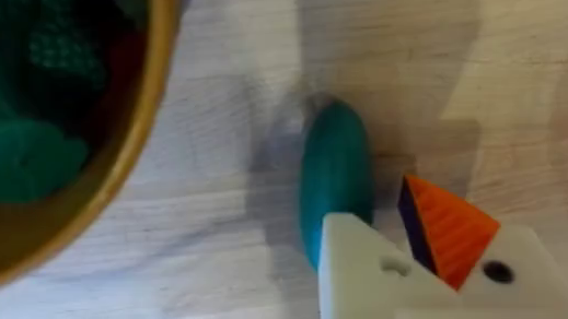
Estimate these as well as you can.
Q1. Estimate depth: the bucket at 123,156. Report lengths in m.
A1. 0.064 m

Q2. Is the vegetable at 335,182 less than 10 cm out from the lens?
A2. nope

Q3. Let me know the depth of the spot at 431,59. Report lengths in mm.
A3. 167 mm

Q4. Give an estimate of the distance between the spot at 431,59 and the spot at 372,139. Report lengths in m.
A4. 0.042 m

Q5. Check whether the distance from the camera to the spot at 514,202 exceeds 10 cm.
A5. yep

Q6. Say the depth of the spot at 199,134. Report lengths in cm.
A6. 17.2 cm

